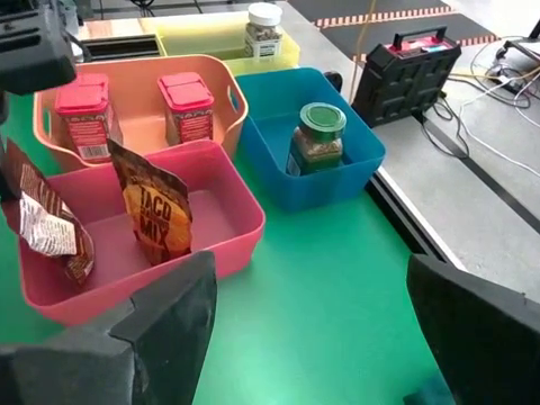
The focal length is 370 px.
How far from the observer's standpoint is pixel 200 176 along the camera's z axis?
399 mm

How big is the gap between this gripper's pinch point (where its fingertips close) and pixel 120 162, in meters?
0.225

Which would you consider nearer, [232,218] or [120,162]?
[120,162]

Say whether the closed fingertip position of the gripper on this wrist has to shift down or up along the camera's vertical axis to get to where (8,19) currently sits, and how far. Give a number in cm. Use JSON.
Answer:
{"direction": "up", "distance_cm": 11.0}

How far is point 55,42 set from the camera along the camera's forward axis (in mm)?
177

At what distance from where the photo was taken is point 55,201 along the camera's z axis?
27.8 centimetres

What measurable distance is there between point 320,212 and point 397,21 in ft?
9.995

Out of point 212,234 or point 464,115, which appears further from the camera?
point 464,115

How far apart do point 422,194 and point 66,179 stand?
5.275 feet

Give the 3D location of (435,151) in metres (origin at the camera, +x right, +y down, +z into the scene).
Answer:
(0.870, -0.268, 1.889)

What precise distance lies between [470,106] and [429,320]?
2.520m

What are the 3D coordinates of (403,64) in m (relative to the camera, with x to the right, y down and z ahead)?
(0.635, -0.656, 1.719)

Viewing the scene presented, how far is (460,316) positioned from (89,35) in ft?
2.296

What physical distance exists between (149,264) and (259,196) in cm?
14.4

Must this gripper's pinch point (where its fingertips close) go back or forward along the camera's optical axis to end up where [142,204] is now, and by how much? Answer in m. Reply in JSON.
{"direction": "forward", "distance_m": 0.199}

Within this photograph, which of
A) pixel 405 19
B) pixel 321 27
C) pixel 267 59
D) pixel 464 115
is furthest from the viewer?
pixel 405 19

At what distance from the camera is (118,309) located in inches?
2.74

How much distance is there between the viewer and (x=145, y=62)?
44.2 cm

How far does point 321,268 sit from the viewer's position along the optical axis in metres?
0.367

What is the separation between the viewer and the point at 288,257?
372 millimetres

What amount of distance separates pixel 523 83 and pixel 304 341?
280.3cm

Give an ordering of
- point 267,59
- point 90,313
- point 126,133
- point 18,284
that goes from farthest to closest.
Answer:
point 267,59, point 126,133, point 18,284, point 90,313

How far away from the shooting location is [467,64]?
258.1 centimetres

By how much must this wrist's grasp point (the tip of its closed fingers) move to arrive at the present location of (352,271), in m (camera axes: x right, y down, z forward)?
(0.070, 0.051, 0.259)

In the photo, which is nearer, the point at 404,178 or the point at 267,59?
the point at 267,59

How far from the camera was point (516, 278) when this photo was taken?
1.402 meters

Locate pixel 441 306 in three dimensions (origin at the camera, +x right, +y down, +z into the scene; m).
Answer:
(0.041, 0.025, 0.086)
